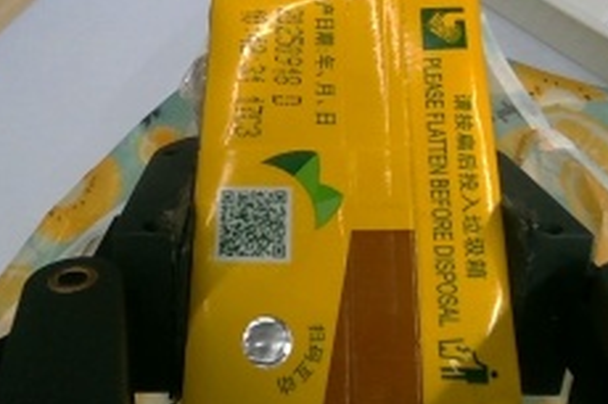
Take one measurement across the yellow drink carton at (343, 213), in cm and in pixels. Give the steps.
Physical size ≈ 4.3 cm
Edge pixels: (196, 213), (500, 213)
Size in the image = 500 - 196 = 304 px
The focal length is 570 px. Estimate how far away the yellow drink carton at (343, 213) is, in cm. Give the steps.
Distance = focal length · physical size / size in the image = 570 · 4.3 / 304 = 8.1 cm
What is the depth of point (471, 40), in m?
0.09
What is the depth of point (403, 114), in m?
0.09
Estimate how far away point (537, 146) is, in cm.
21.3
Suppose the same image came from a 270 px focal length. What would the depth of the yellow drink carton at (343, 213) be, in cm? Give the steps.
Distance = focal length · physical size / size in the image = 270 · 4.3 / 304 = 3.8 cm
